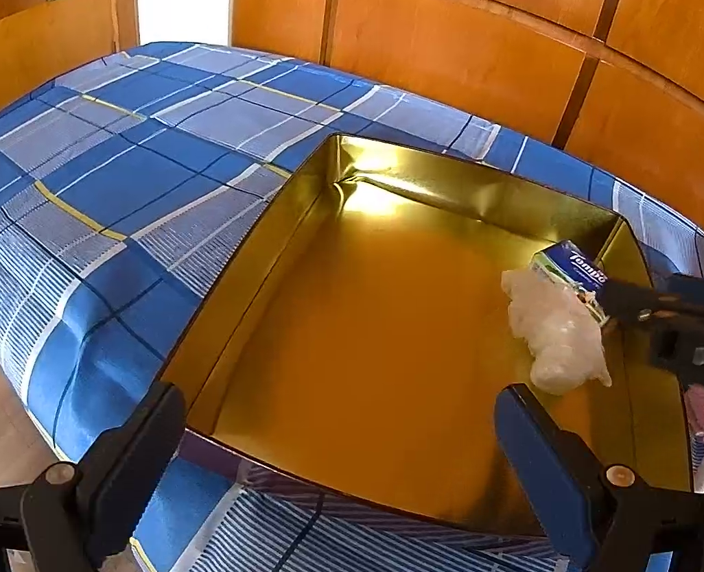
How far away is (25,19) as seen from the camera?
922 millimetres

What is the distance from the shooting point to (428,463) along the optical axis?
20.9 cm

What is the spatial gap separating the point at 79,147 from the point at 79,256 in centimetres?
19.4

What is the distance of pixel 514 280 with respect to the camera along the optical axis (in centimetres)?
24.7

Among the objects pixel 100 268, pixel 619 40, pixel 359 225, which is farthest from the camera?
pixel 619 40

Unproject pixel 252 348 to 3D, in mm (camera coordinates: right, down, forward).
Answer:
(-59, 37, 243)

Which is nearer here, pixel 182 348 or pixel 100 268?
pixel 182 348

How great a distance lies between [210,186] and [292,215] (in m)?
0.096

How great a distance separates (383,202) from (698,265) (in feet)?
1.279

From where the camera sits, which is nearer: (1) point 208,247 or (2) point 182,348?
(2) point 182,348

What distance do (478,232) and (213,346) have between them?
23.4 centimetres

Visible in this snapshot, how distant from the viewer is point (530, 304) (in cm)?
23.9

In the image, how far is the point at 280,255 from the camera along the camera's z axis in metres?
0.296

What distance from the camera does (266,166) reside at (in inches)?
14.73

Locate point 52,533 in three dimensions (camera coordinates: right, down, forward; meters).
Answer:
(-0.051, 0.044, 0.049)

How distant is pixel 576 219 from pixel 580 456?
30.5 centimetres

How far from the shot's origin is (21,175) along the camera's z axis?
323 mm

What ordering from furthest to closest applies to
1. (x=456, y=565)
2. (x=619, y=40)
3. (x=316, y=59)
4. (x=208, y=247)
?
1. (x=316, y=59)
2. (x=619, y=40)
3. (x=208, y=247)
4. (x=456, y=565)

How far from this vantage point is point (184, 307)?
0.253m

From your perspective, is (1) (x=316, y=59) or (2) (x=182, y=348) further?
(1) (x=316, y=59)

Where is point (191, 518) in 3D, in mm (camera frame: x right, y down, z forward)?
(-77, 115, 173)

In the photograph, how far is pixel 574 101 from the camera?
1.502 feet

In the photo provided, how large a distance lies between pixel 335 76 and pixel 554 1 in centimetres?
32.1
